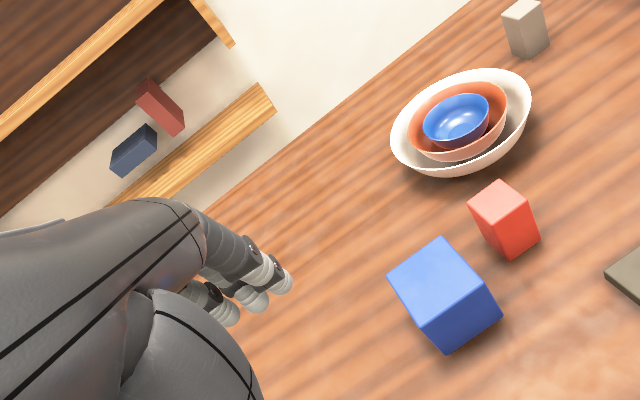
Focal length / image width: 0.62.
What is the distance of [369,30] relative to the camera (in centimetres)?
177.0

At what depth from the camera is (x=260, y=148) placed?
191.0 centimetres

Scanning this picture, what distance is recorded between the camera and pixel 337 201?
26.05 inches

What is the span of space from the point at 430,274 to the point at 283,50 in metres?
1.499

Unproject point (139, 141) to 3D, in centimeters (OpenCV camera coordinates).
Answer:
(-67.5, -21.9, 151.2)

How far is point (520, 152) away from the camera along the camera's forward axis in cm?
52.5

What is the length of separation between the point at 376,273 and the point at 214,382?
1.550 feet

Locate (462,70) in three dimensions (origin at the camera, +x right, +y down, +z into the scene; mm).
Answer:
(244, -222, 693)

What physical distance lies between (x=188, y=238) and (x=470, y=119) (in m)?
0.551

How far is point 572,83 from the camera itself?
54.7 cm

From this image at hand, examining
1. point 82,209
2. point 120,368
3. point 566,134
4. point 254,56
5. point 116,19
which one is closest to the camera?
point 120,368

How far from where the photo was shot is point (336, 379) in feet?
1.544

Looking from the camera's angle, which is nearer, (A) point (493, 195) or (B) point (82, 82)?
(A) point (493, 195)

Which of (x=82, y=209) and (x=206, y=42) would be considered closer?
(x=206, y=42)

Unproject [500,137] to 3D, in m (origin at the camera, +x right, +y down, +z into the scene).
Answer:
(0.243, -0.084, 0.545)

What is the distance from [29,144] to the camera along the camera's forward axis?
1548 millimetres

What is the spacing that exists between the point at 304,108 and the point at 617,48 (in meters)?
1.427

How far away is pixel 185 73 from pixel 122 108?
28.0cm

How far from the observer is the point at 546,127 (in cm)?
52.6

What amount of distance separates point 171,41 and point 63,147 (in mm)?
602

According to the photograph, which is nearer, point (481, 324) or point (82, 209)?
point (481, 324)

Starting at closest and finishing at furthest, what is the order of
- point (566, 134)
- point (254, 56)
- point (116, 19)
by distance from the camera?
point (566, 134), point (116, 19), point (254, 56)

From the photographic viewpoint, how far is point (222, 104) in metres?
1.741
